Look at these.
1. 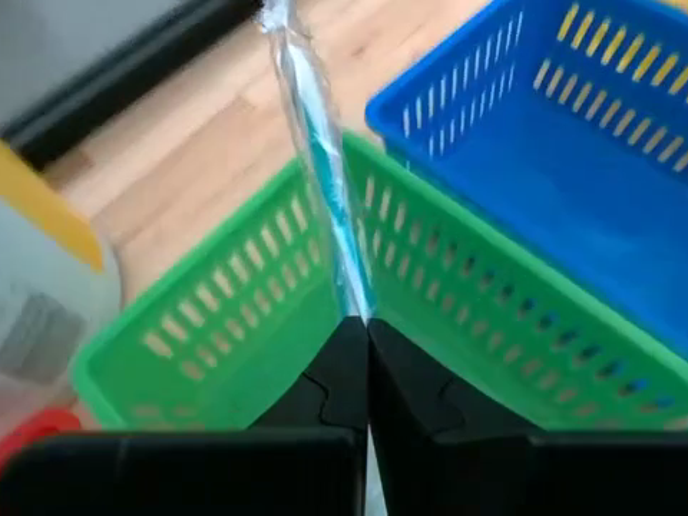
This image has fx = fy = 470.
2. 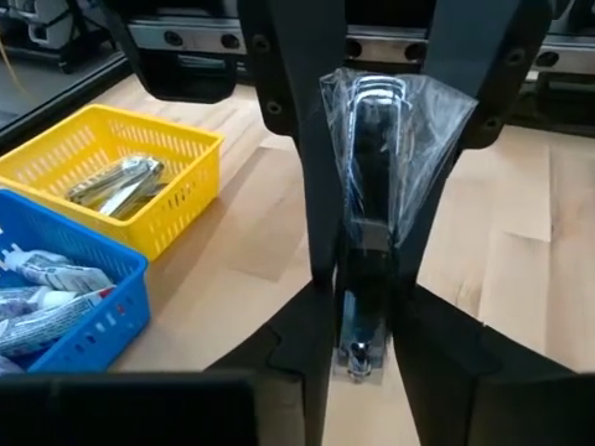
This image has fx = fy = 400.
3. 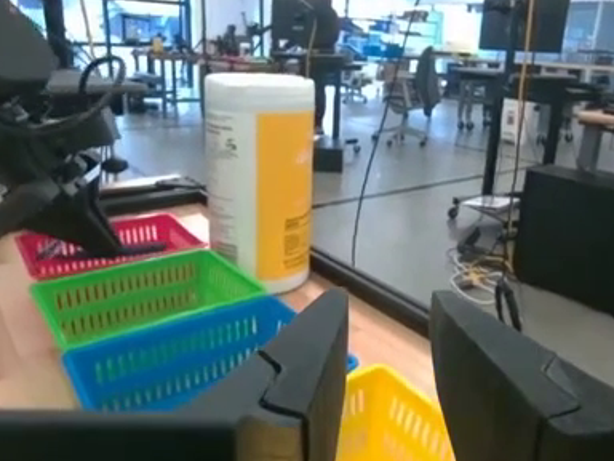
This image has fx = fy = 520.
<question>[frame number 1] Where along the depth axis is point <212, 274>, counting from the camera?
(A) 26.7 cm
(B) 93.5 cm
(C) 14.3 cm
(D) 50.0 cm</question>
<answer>C</answer>
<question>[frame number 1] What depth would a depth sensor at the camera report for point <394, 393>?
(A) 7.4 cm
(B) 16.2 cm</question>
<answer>A</answer>
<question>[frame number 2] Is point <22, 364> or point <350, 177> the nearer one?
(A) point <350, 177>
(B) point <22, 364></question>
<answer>A</answer>
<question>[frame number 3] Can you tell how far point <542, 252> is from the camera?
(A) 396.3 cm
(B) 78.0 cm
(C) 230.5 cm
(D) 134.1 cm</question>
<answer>C</answer>
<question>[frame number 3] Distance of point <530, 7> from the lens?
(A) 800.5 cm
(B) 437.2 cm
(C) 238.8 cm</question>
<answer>C</answer>
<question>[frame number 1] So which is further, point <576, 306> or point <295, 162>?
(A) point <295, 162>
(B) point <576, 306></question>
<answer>A</answer>
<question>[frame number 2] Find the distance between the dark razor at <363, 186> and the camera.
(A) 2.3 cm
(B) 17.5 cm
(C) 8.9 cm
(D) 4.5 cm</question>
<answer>C</answer>
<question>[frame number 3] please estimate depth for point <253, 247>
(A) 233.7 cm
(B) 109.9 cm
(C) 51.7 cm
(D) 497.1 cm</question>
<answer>C</answer>
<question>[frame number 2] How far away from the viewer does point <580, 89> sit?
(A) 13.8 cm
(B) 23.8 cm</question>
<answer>A</answer>
